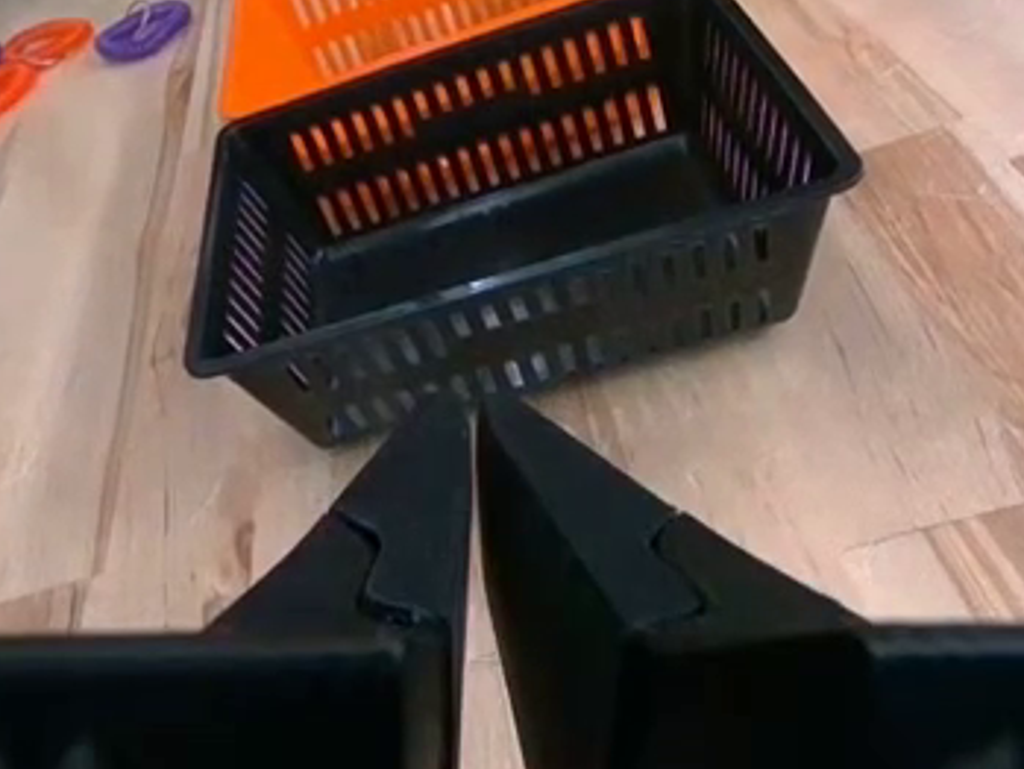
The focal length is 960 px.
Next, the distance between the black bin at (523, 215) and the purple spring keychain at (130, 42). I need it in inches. 12.2in.
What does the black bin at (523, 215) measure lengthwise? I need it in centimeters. 15.4cm.
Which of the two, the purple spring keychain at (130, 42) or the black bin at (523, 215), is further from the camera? The purple spring keychain.
